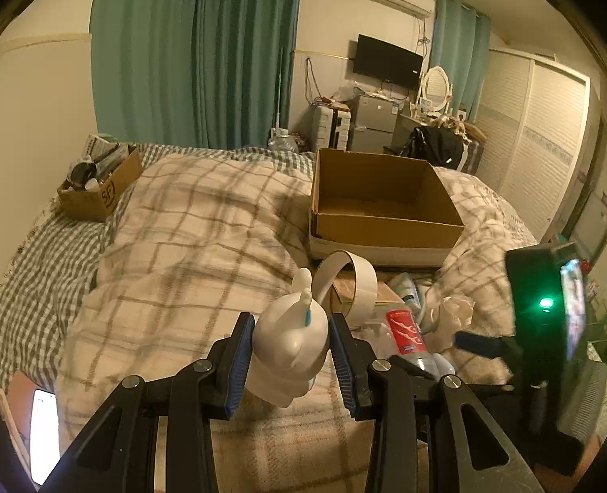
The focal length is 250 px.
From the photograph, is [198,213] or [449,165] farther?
[449,165]

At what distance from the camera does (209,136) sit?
213.5 cm

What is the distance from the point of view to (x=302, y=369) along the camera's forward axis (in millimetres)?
93

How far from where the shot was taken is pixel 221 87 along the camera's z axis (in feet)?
6.078

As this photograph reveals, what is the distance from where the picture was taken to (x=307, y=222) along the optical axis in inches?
16.14

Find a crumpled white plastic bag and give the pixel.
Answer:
(453, 312)

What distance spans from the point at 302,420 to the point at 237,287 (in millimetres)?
139

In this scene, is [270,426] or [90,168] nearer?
[270,426]

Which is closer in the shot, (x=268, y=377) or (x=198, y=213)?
(x=268, y=377)

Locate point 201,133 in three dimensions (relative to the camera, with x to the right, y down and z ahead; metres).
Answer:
(-0.972, -1.108, 2.051)

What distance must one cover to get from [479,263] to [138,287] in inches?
18.36

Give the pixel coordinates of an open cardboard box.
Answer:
(383, 208)

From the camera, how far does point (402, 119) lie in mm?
2055

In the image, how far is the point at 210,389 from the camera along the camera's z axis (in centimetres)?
6.3

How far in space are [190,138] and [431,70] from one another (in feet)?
8.343

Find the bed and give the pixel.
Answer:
[204, 240]

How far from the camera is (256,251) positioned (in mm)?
276

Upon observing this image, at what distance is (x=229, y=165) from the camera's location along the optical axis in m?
0.451

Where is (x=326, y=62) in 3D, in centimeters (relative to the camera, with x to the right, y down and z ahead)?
(23.8, -173.7, 182.1)

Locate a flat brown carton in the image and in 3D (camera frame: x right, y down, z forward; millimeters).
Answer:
(345, 290), at (48, 50, 276)

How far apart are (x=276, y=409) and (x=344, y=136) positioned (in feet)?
6.927
